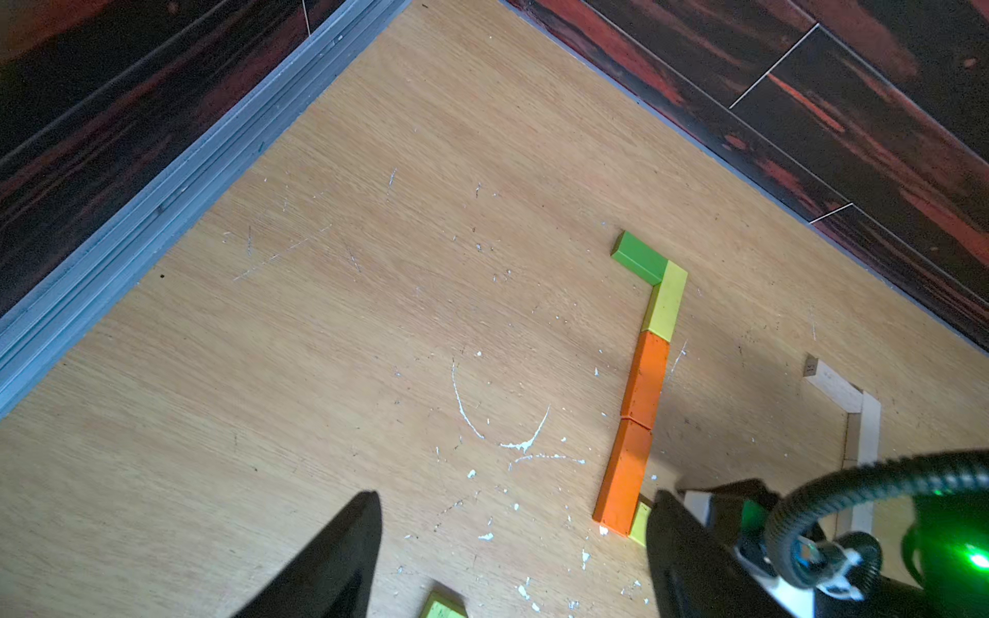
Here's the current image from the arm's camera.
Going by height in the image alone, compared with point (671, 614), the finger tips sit higher.
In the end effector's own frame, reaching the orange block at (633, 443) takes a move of 12 centimetres right, 16 centimetres down and 17 centimetres forward.
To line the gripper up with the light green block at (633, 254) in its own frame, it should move 14 centimetres right and 3 centimetres down.
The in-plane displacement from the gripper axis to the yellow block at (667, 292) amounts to 18 centimetres right and 7 centimetres down.
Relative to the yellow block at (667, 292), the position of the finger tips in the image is lower.
